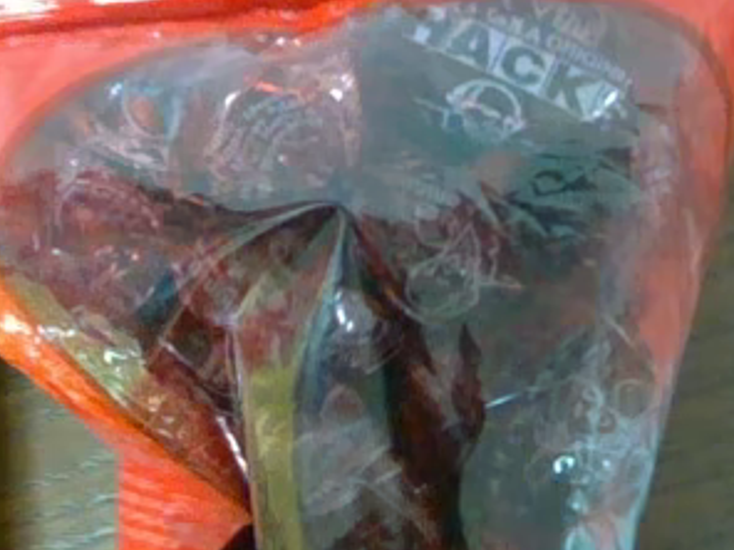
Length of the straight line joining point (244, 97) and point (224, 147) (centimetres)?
0.6 centimetres or so.
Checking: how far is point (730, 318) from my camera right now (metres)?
Estimated at 0.116 metres.
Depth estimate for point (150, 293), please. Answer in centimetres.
Estimated at 8.8 centimetres.
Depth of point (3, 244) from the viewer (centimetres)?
Its depth is about 9.2 centimetres.
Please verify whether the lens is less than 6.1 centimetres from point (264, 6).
no
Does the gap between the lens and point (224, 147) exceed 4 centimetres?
yes
